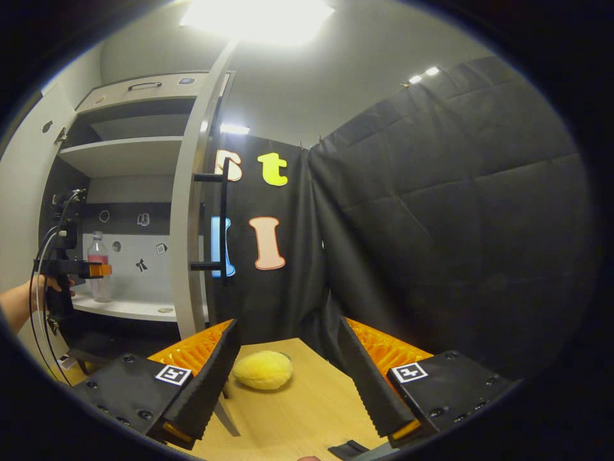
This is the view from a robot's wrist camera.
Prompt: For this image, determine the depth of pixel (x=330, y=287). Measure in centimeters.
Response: 108.4 cm

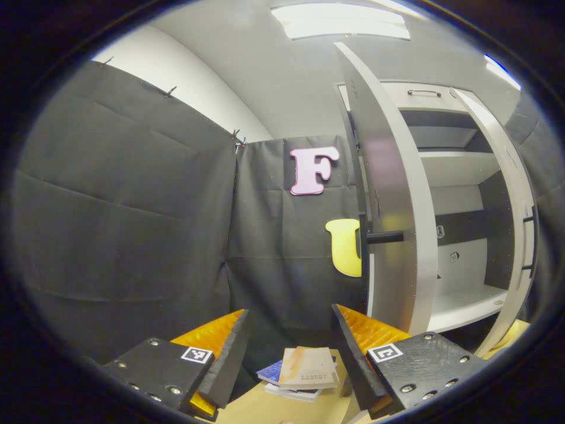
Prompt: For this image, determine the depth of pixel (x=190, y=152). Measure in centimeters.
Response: 86.6 cm

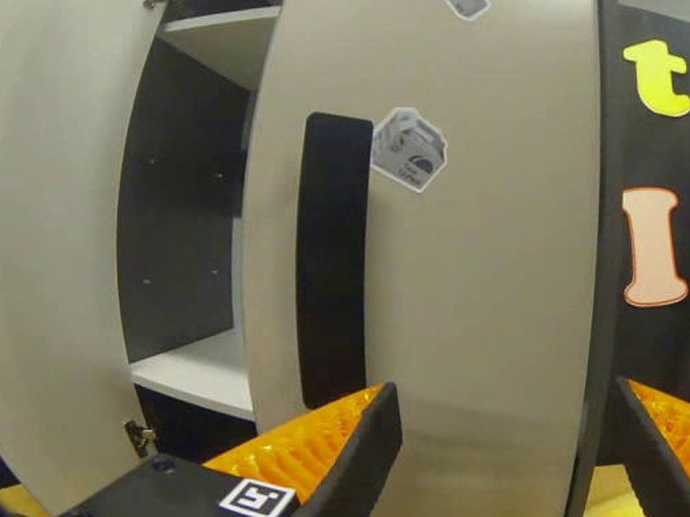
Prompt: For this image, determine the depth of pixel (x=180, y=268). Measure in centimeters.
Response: 64.8 cm

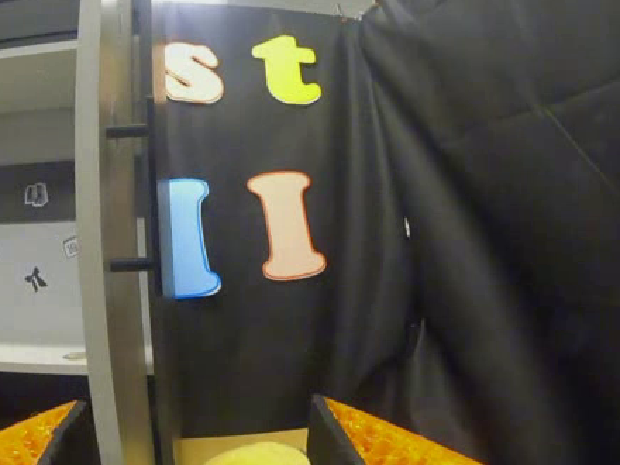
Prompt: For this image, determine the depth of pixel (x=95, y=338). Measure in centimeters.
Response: 25.0 cm

